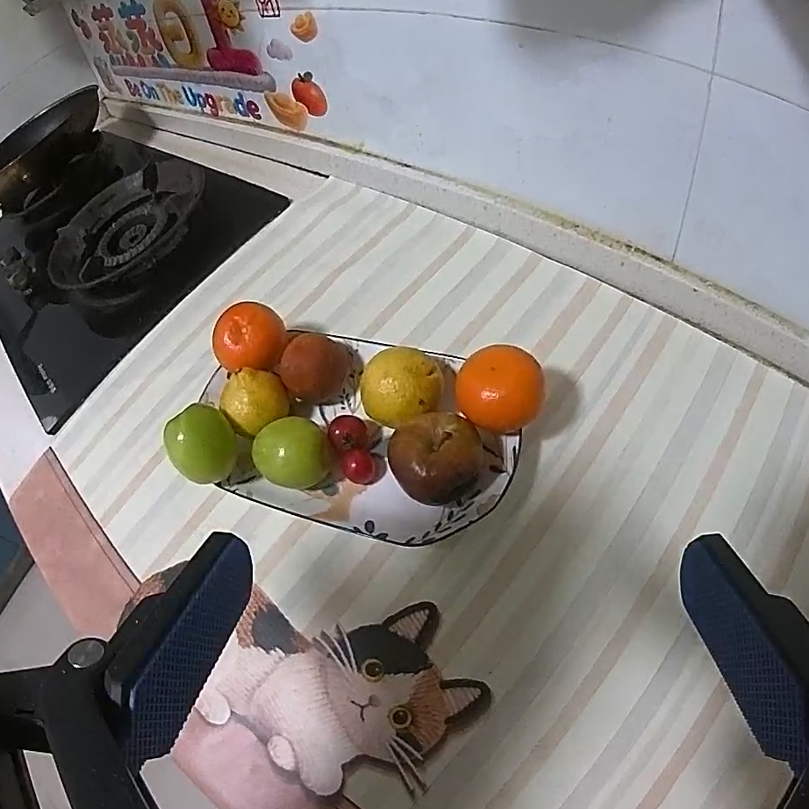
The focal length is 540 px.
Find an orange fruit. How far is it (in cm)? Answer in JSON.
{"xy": [499, 389], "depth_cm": 35.8}
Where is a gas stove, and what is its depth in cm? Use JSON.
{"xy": [104, 250], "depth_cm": 58.5}
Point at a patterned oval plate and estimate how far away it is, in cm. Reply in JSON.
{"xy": [382, 511], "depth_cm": 38.5}
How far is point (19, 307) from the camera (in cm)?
58.9
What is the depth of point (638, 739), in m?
0.289
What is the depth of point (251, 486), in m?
0.395
